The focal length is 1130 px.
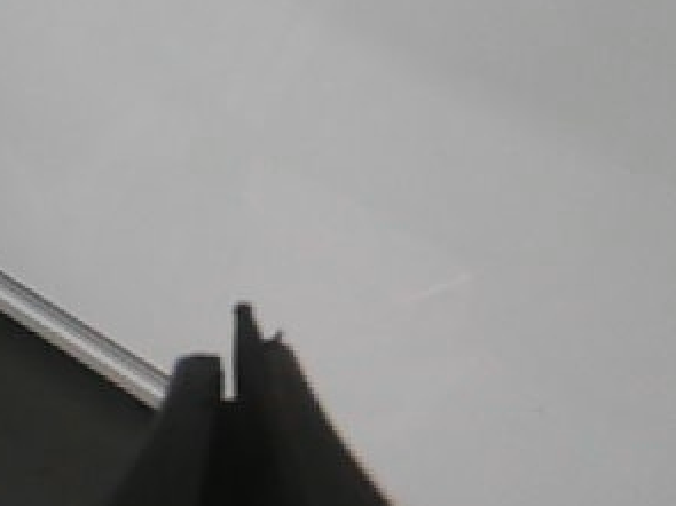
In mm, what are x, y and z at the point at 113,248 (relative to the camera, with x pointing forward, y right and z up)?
(455, -91, 1)

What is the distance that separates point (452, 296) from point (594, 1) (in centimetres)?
11.6

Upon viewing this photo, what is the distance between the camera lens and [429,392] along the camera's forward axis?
0.431 meters

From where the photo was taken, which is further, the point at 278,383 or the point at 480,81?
the point at 480,81

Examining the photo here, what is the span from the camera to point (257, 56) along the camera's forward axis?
399 mm

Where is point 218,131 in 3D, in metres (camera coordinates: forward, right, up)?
(0.417, -0.044, 0.045)

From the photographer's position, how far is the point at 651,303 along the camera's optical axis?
1.266 ft

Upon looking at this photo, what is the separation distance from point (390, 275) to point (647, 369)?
9.0 centimetres

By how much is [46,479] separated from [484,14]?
0.913 metres

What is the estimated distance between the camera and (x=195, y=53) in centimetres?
40.7

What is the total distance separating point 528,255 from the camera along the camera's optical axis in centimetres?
39.4

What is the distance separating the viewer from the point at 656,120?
0.360 m

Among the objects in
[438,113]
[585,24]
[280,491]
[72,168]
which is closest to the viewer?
[280,491]

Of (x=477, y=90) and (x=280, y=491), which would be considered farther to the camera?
(x=477, y=90)

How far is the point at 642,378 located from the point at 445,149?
10.0cm

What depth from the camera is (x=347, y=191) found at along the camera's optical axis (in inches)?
16.09

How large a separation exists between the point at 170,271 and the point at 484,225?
13.0 centimetres

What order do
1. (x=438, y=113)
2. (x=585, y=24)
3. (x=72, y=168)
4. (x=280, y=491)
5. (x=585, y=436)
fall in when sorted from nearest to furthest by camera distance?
(x=280, y=491), (x=585, y=24), (x=438, y=113), (x=585, y=436), (x=72, y=168)

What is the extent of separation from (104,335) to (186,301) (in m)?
0.047

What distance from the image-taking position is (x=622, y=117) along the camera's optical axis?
363 mm

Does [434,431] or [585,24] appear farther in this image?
[434,431]

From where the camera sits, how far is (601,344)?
398mm

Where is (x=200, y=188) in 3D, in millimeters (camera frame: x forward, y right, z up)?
(430, -52, 24)
